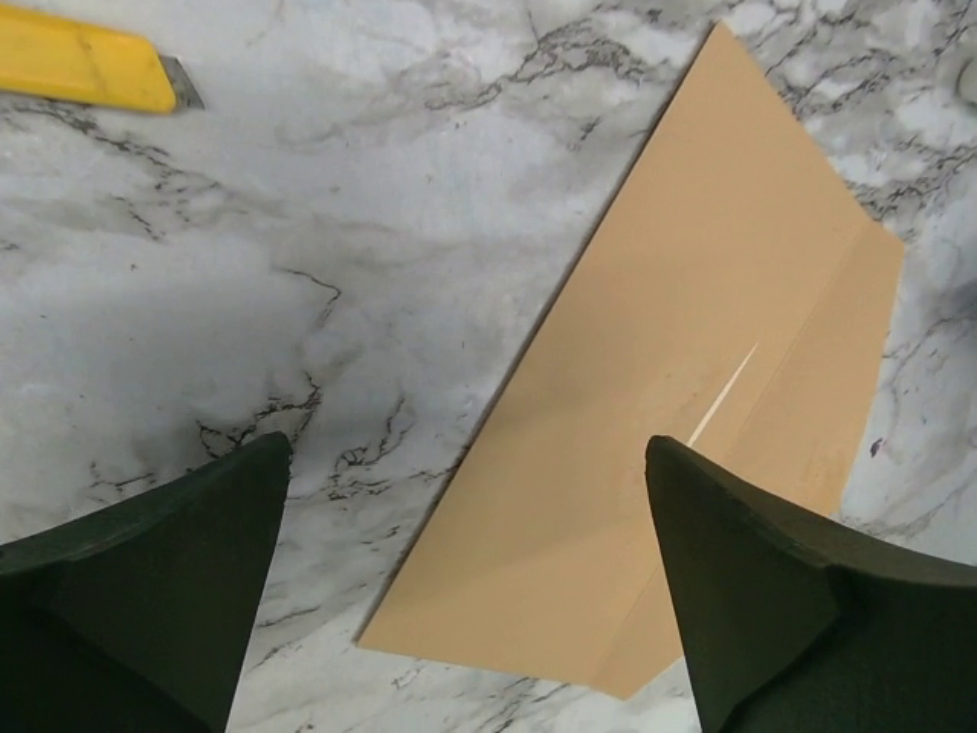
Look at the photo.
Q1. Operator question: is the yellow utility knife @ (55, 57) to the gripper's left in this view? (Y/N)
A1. Y

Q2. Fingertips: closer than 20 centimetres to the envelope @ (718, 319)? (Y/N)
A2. Y

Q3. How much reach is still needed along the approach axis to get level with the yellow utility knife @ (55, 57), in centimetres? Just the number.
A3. 3.3

